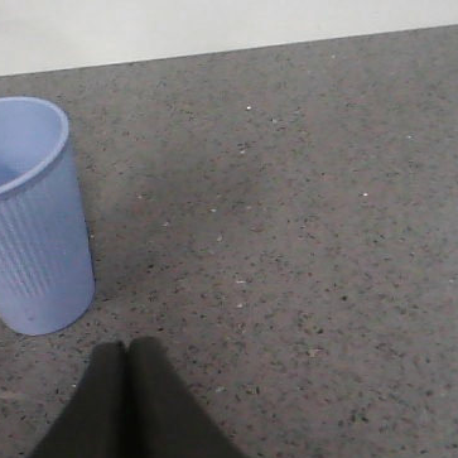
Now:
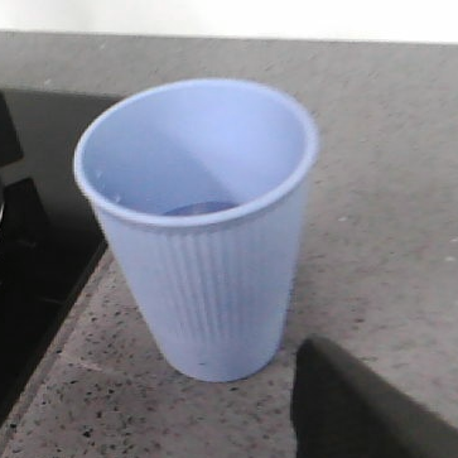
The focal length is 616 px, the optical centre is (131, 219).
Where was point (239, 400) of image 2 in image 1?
[65, 342]
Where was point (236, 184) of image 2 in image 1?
hidden
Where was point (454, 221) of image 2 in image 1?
[218, 183]
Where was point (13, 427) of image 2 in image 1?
out of view
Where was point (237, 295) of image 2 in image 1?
[34, 253]
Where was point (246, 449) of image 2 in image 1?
[71, 374]
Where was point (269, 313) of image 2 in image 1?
[68, 266]
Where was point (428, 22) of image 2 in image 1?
[195, 38]
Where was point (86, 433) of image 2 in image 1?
out of view
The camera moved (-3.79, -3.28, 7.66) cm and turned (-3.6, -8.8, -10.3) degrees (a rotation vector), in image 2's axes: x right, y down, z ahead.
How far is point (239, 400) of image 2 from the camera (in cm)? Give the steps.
In image 1: (65, 342)
Lens distortion: small
With the camera's turn undone = (65, 342) rotated by (3.6, 8.8, 10.3) degrees = (142, 297)
Disparity in y = 297 - 400 = -103 px
Pixels from centre = 297 - 219 = 78 px
Depth = (focal length * move down - pixels from centre * move ahead) / disparity = (616 * (-3.28) - 78 * 7.66) / (-103) = (-2020.48 - 597.48) / (-103) = -2617.96 / (-103) = 25.4 cm
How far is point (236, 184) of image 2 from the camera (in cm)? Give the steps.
In image 1: hidden, so can't triangulate
Estimated depth ~ 25.6 cm
